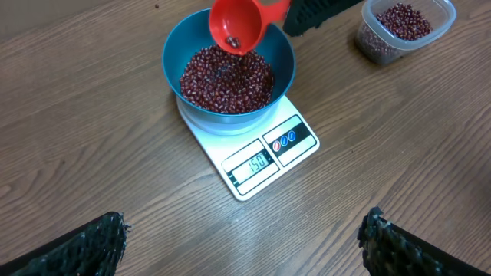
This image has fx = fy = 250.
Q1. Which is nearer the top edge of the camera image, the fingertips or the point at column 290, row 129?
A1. The point at column 290, row 129.

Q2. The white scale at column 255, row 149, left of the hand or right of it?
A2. Right.

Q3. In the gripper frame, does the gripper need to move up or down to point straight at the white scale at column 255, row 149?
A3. Down.

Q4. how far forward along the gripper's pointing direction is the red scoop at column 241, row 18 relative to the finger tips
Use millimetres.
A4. 231 mm.

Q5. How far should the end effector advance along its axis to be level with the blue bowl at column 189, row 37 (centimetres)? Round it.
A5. 30 cm.

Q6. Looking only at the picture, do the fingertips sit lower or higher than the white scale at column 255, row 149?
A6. Lower.

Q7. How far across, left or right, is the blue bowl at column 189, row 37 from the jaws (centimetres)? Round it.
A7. Left: 8 cm.

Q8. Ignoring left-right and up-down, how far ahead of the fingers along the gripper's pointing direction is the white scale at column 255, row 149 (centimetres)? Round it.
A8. 24 cm.

